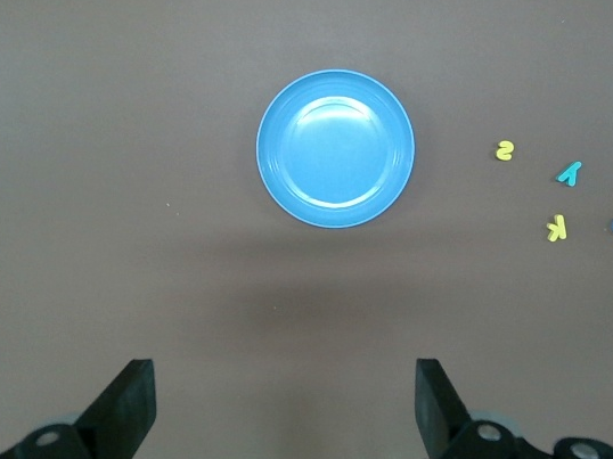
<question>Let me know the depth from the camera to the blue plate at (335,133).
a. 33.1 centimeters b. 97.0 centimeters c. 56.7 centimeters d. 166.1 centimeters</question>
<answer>c</answer>
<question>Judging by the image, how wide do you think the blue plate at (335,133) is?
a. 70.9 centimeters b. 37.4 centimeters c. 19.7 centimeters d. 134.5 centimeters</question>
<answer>c</answer>
